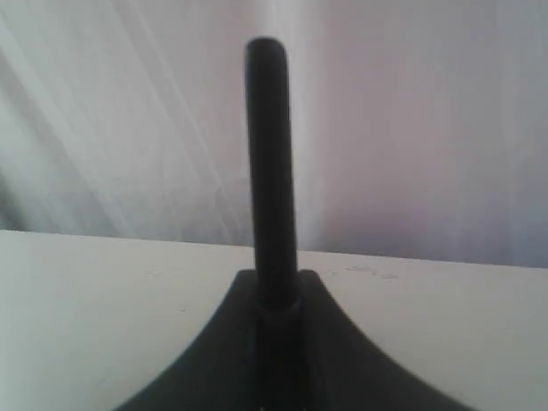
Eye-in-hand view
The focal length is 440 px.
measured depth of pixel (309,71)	59.6 cm.
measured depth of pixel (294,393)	10.0 cm.
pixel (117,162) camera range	92.5 cm.
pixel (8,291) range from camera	87.0 cm.
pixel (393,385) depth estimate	6.9 cm.
